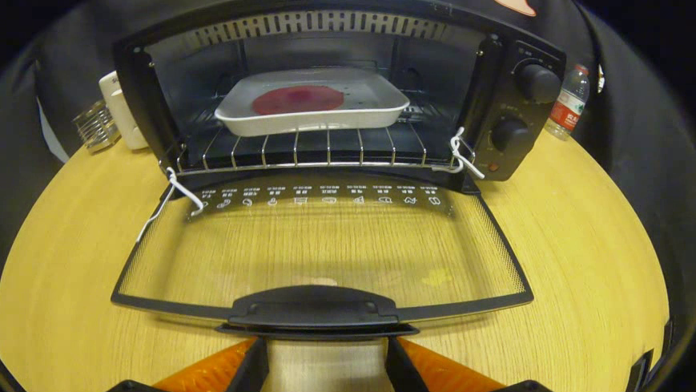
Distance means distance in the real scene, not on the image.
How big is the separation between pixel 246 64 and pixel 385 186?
301mm

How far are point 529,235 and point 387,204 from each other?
5.67 inches

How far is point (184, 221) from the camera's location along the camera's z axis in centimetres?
19.2

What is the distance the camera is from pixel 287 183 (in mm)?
222

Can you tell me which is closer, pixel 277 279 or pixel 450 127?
pixel 277 279

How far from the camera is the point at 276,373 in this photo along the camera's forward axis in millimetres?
117

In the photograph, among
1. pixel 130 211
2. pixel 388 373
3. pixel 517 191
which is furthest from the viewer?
pixel 517 191

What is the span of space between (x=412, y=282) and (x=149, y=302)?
0.559 feet

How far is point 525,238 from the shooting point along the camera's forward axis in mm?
203

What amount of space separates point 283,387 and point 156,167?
0.292 meters

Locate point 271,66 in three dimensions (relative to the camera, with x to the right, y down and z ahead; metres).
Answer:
(-0.107, -0.228, 0.340)

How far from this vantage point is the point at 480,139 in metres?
0.196

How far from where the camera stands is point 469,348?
0.433ft

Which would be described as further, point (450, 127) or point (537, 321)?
point (450, 127)

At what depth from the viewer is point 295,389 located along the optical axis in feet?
0.362

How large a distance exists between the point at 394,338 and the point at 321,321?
5.0 centimetres

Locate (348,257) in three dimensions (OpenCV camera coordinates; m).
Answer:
(0.001, 0.049, 0.178)

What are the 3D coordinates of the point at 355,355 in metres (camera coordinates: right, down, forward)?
(0.006, 0.107, 0.128)

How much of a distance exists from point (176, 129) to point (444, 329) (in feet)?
0.911

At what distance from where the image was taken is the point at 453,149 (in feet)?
0.635

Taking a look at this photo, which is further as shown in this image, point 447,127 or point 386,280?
point 447,127

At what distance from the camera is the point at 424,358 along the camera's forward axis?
3.94 inches

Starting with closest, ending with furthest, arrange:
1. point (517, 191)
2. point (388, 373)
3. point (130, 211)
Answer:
1. point (388, 373)
2. point (130, 211)
3. point (517, 191)
